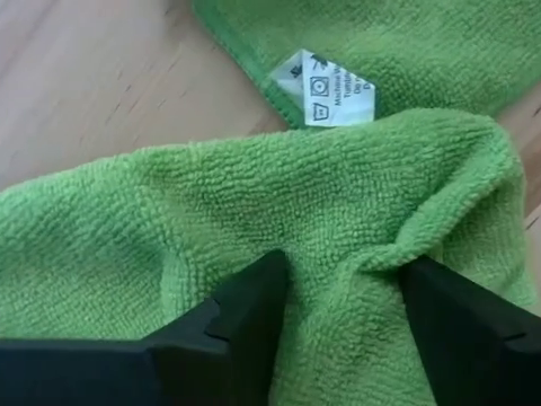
L/R offset to the bright green microfiber towel located at (92, 252) (centimetres; use signs: + is right): -7
